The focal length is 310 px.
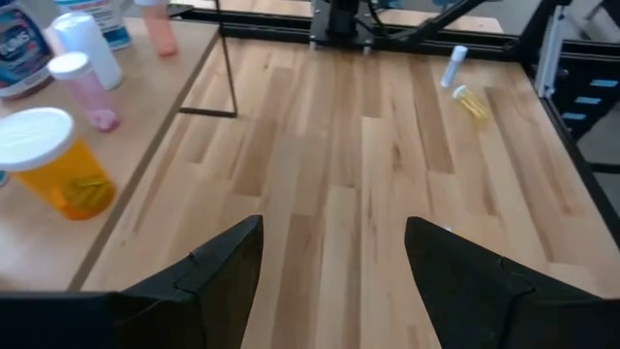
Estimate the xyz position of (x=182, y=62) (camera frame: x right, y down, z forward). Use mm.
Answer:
(-140, -124, 337)

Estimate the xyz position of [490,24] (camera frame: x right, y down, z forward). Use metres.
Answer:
(0.407, -0.348, 0.708)

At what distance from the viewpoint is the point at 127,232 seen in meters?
0.375

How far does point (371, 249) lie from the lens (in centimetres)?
37.4

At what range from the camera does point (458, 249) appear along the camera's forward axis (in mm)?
79

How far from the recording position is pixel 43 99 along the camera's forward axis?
0.293m

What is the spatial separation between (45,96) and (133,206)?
0.154 metres

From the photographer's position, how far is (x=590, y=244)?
1.276 ft

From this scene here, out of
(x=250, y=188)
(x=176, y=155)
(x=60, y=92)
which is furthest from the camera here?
(x=176, y=155)

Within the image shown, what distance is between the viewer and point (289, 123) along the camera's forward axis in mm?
498

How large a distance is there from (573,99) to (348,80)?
0.500m

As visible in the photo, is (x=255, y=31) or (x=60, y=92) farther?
(x=255, y=31)

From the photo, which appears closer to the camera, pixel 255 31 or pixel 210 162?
pixel 210 162

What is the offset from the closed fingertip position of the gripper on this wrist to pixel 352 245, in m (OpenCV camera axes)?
(0.038, 0.063, 0.267)

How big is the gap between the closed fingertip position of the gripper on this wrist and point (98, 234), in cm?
18.9

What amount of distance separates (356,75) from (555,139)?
0.346 m

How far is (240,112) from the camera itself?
1.674ft

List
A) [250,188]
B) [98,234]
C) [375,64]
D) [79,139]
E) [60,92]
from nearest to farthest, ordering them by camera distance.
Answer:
[79,139], [98,234], [60,92], [250,188], [375,64]

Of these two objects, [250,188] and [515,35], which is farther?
[515,35]

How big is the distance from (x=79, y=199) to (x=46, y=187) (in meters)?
0.021

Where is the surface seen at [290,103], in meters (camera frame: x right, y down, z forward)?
(-0.037, -0.124, 0.528)

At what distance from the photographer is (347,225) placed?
0.393 m

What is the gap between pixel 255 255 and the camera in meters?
0.093

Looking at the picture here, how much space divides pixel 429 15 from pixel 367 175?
1.417 ft

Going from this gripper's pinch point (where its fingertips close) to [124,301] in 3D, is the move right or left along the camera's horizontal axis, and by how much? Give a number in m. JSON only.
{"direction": "left", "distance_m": 0.033}

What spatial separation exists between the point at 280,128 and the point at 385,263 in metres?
0.255

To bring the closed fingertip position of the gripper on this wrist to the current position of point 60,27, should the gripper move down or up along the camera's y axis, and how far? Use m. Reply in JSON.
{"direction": "up", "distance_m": 0.145}
